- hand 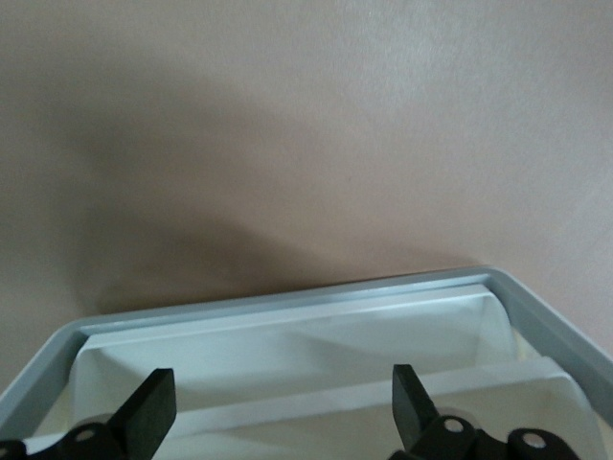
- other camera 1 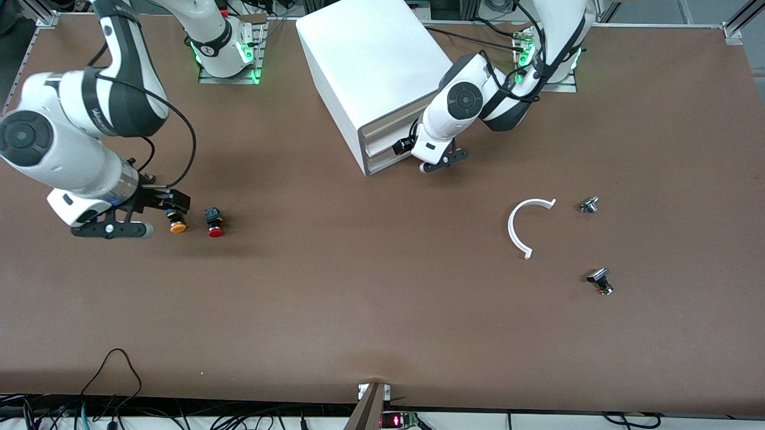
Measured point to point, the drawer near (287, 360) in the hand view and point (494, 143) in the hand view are 17.5 cm apart.
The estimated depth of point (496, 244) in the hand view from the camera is 23.9 cm.
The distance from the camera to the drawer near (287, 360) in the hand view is 22.4 cm.
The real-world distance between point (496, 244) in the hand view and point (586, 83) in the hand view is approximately 10.1 cm.
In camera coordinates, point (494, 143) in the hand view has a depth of 21.0 cm.
